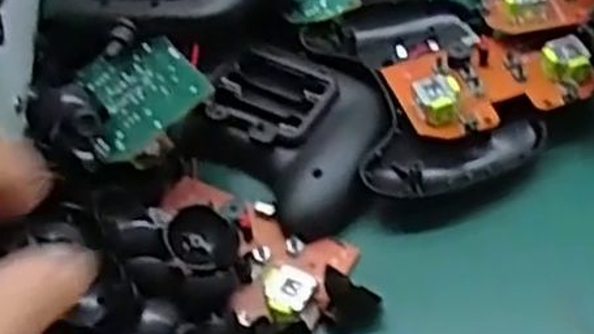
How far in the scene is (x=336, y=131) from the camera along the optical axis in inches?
15.72

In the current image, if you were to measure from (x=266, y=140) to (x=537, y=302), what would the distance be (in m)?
0.137

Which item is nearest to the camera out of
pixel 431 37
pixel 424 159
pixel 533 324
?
pixel 533 324

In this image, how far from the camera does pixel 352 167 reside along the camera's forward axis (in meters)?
0.380

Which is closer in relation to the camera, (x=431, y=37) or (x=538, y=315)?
(x=538, y=315)

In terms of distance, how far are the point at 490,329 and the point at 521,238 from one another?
0.158 ft

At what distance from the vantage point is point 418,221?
38.5 cm

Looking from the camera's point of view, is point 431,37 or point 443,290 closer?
point 443,290

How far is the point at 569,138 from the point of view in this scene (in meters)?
0.403

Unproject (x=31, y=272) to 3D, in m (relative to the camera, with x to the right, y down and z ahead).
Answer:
(-0.055, 0.022, 0.184)

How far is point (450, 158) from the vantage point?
15.57 inches

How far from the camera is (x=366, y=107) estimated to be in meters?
0.404

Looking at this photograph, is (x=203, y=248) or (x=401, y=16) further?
(x=401, y=16)

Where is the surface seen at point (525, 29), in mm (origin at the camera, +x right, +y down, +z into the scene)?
(109, -65, 406)

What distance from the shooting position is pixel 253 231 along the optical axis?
383 mm

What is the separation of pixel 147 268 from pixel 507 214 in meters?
0.158

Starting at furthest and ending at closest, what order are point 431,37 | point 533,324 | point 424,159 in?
point 431,37 → point 424,159 → point 533,324

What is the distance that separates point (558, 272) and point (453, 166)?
0.066m

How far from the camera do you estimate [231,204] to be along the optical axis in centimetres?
38.7

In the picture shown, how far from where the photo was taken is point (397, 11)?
0.446 meters

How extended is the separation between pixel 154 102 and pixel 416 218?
0.413 feet

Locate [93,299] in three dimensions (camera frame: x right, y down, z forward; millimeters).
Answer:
(-76, 50, 334)

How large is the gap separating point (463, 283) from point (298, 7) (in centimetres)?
16.8
